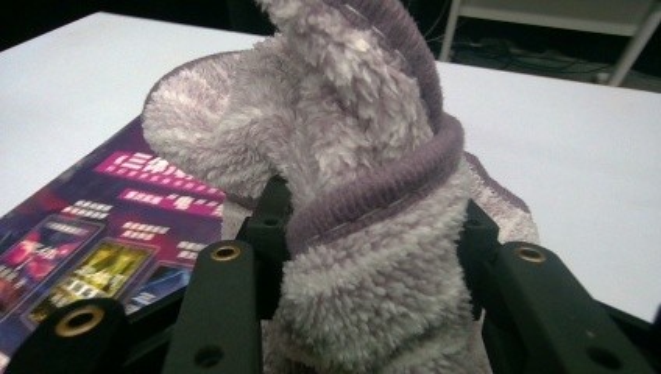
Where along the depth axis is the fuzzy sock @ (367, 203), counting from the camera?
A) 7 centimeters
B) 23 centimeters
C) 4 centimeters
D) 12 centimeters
A) 7 centimeters
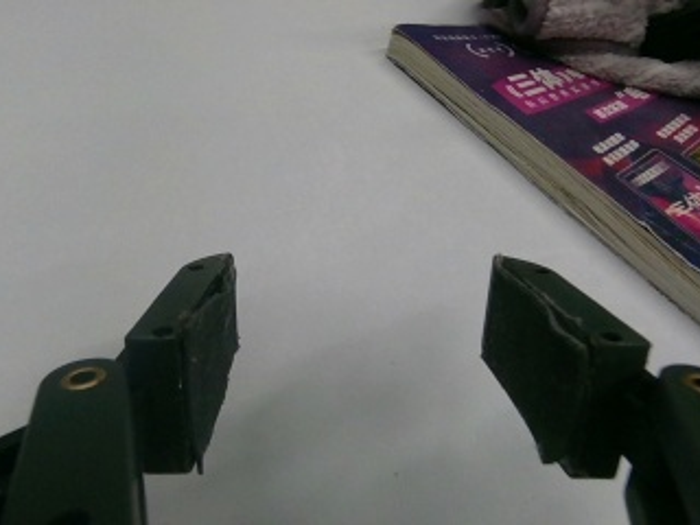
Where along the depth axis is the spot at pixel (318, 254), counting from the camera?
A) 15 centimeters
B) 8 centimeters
A) 15 centimeters
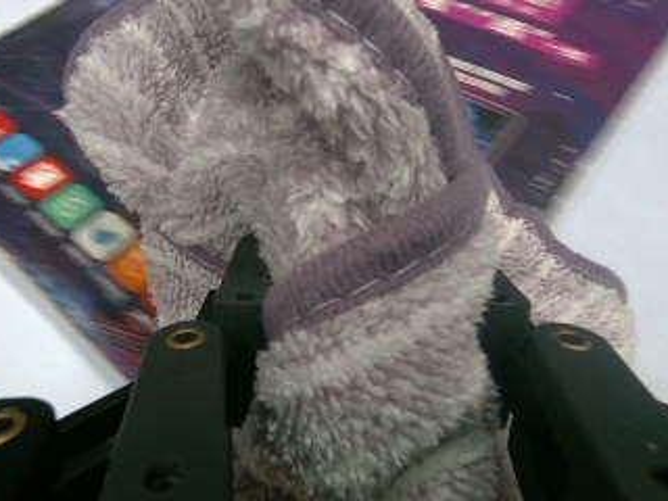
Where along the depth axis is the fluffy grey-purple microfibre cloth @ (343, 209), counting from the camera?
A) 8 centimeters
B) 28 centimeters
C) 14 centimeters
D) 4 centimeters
A) 8 centimeters
